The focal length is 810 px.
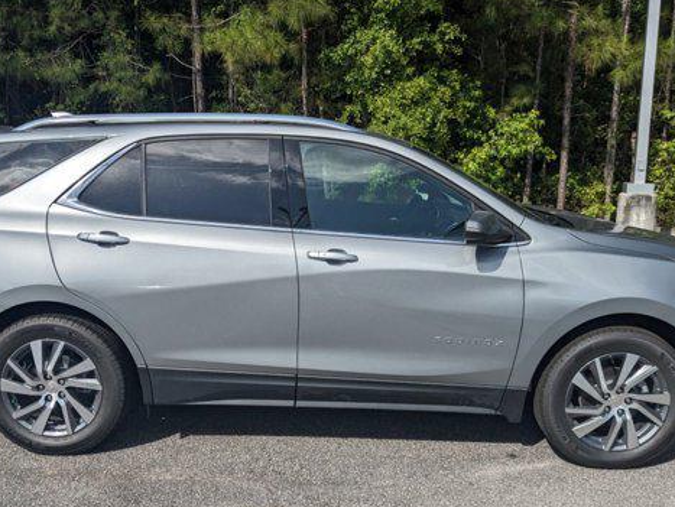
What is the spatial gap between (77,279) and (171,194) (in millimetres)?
641

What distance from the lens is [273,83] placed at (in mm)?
15455

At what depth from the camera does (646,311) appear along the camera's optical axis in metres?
4.08

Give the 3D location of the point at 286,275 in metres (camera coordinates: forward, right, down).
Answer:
(4.04, -0.25, 0.11)

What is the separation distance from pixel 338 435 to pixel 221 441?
664 millimetres

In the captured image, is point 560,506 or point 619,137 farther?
point 619,137

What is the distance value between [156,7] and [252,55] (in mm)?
4008

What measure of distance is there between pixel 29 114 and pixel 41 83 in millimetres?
1171

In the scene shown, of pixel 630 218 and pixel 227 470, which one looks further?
pixel 630 218

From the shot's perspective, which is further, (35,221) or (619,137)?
(619,137)

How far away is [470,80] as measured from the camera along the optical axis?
15.7m

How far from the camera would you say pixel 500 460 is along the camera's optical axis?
4.30 metres

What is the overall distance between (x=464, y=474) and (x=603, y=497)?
0.68m

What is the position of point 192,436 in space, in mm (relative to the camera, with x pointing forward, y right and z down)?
(4568, -822, 1044)

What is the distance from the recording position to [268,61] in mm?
14367

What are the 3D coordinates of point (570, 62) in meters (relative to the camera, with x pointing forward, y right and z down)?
(15.07, 4.27, -3.49)

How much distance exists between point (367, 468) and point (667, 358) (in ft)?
5.31

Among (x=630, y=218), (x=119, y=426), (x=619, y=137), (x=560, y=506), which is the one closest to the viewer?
(x=560, y=506)

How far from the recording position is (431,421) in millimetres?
4811

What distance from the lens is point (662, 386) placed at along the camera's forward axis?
412 centimetres

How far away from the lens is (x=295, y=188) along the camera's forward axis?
4.21m

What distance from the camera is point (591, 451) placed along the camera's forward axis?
163 inches

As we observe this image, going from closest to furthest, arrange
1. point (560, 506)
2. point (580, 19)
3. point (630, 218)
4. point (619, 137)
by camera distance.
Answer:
point (560, 506) → point (630, 218) → point (580, 19) → point (619, 137)
